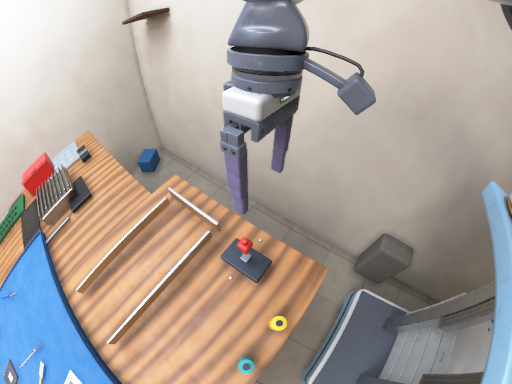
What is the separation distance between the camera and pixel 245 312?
0.350 metres

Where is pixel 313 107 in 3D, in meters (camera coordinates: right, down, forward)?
(0.224, -0.329, 0.695)

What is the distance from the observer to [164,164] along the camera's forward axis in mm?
1638

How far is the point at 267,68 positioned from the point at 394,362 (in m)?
1.106

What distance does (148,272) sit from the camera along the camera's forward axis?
0.389 meters

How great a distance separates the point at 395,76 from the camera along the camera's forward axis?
0.430m

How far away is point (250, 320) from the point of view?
0.339 meters

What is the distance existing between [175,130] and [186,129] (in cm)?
17.6

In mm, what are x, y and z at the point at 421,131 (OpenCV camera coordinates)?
(561, -205, 478)

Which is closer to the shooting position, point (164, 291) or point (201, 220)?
point (164, 291)

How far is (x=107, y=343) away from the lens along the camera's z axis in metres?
0.235

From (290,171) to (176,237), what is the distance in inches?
27.81

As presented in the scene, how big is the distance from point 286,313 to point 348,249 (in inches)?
37.45

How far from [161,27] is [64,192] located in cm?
102.5

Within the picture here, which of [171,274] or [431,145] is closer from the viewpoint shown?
[171,274]

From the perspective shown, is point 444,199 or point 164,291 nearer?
point 164,291

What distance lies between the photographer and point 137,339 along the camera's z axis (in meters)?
0.285

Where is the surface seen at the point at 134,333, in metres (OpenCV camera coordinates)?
(-0.265, 0.309, 0.292)

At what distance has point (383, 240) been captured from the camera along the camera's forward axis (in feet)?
2.729

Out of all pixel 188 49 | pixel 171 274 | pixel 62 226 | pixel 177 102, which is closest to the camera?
pixel 171 274

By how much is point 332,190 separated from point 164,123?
1.400 metres

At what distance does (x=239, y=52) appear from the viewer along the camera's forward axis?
0.120 m

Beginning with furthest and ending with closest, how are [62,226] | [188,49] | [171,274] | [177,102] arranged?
[177,102] → [188,49] → [62,226] → [171,274]
